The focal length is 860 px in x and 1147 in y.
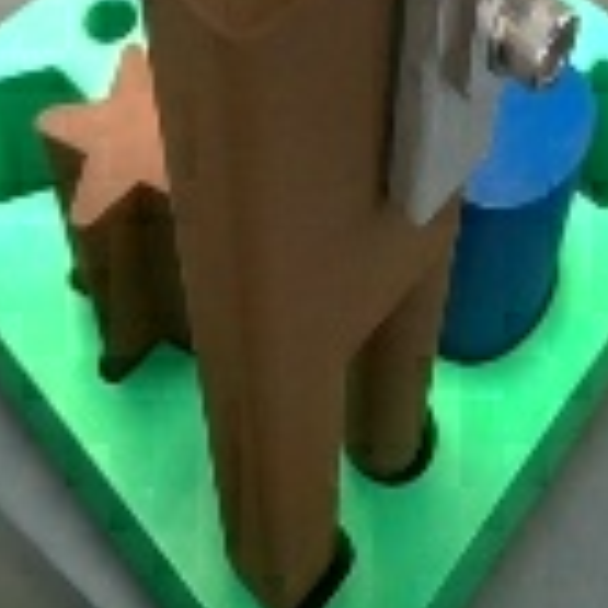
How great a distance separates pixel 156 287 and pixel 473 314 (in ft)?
0.30

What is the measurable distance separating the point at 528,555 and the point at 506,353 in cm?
5.6

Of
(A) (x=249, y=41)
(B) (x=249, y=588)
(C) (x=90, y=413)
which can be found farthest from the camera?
(C) (x=90, y=413)

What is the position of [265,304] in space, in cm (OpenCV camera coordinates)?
(-0.6, 0.0, 14.2)

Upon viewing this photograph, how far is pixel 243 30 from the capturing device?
0.11 meters

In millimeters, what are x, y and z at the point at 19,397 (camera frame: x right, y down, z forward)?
(-95, 23, 287)

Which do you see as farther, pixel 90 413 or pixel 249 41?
pixel 90 413

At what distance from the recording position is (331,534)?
0.21 metres

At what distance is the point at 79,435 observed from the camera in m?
0.25

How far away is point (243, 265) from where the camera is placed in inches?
5.38

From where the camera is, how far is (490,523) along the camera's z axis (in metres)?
0.24

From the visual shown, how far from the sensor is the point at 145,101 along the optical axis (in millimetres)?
237

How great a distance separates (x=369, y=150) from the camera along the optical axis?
142 mm

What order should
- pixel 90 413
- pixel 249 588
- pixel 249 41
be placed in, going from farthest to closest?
1. pixel 90 413
2. pixel 249 588
3. pixel 249 41

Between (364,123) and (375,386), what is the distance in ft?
0.28

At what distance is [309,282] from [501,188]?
94 millimetres

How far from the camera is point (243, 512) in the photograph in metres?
0.20

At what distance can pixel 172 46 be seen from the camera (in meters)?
0.12

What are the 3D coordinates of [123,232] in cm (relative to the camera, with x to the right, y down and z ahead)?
(-4.8, -1.4, 22.7)

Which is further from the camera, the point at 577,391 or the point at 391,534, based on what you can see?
the point at 577,391

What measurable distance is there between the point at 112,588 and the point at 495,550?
123 millimetres

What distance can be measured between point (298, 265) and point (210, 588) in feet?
0.35

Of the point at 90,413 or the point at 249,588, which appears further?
the point at 90,413
